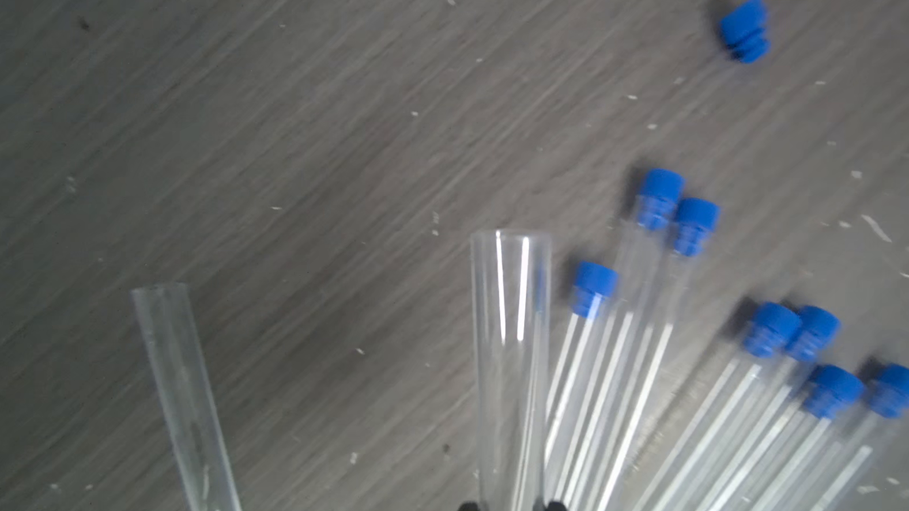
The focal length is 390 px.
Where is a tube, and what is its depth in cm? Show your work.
Pixel: (162, 302)
Endpoints: (183, 482), (231, 469)
Span in pixels = √((231 - 183)² + (482 - 469)²) = 50 px
Physical span ≈ 1.9 cm
Distance = focal length · physical span / span in pixels = 390 · 1.9 / 50 = 14.8 cm
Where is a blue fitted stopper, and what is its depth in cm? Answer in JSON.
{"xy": [900, 390], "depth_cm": 16.7}
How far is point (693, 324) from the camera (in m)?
0.171
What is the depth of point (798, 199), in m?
0.171
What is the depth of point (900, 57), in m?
0.172
